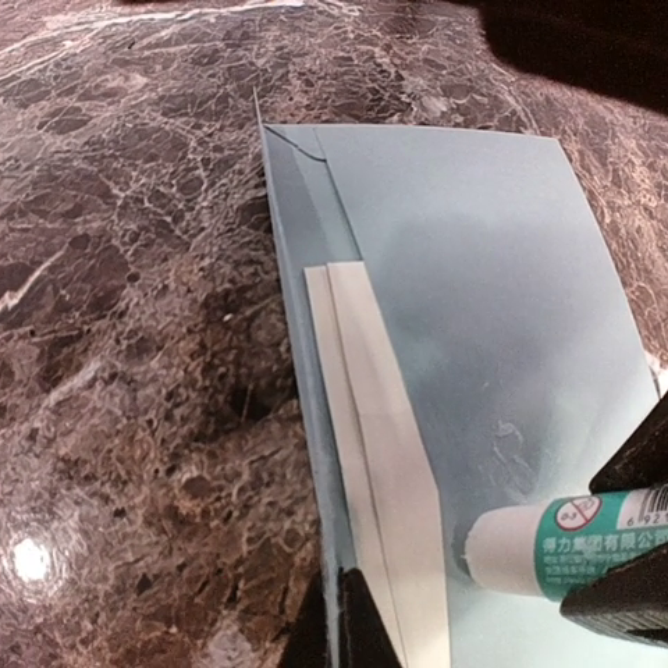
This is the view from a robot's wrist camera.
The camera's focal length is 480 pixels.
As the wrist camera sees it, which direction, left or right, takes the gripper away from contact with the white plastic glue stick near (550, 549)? left
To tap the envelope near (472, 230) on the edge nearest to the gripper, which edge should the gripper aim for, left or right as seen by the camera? left
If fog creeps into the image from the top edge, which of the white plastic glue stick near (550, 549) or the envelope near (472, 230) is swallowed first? the envelope
